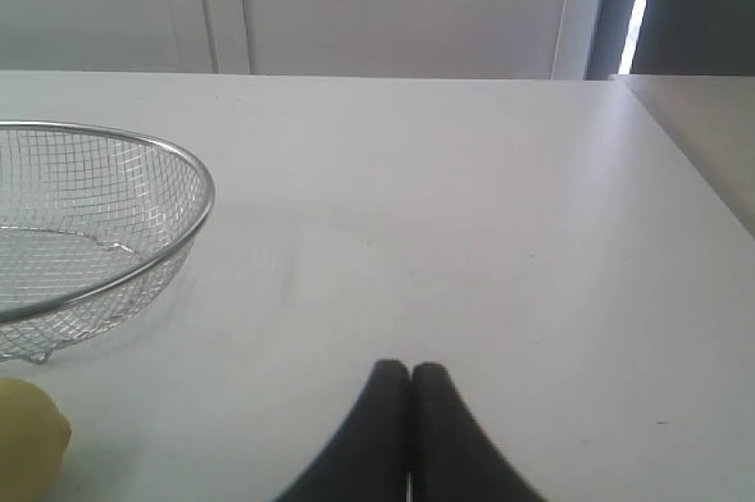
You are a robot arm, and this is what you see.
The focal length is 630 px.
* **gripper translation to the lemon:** Left: 6 inches, down: 4 inches, forward: 5 inches.
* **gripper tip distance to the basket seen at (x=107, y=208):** 16 inches.
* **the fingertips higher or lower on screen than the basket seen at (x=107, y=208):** Lower.
